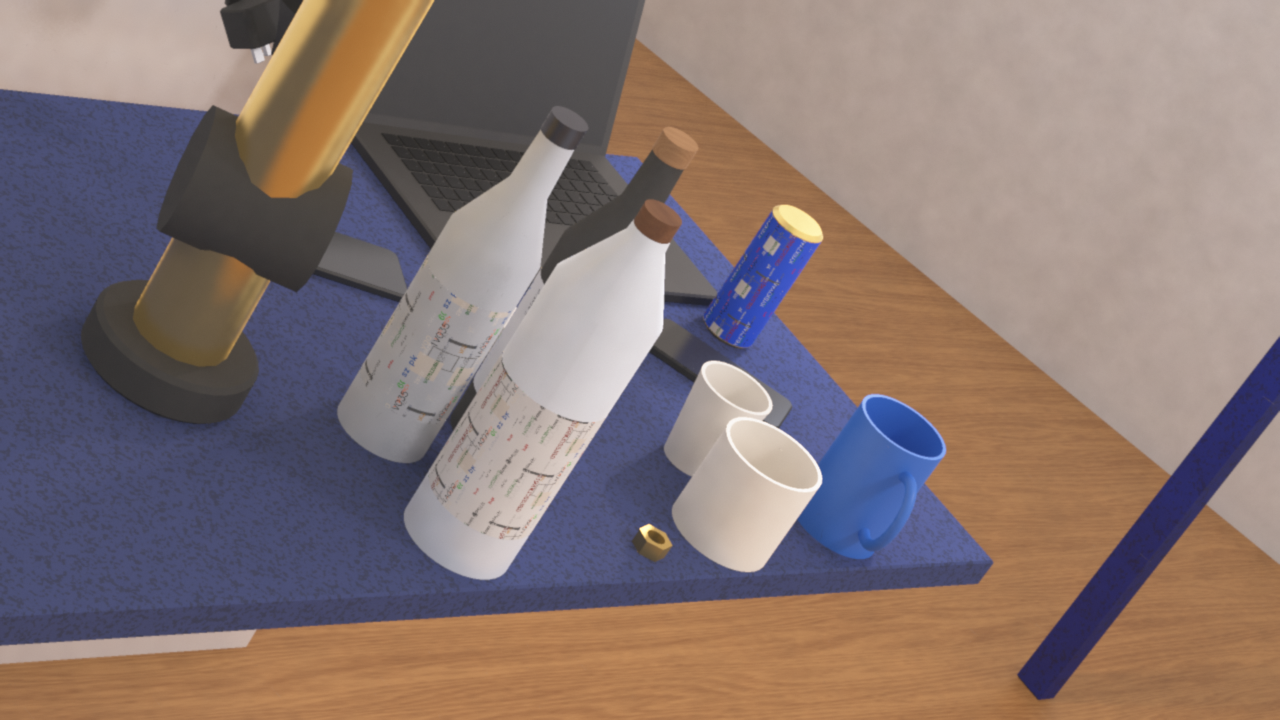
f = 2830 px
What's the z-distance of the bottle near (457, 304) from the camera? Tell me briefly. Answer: The camera is 6.8 feet from the bottle near (457, 304).
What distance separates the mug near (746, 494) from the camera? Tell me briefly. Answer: 7.4 feet, roughly.
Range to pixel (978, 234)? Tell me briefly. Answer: About 16.9 feet.
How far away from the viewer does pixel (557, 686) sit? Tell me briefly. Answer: 11.6 feet from the camera.
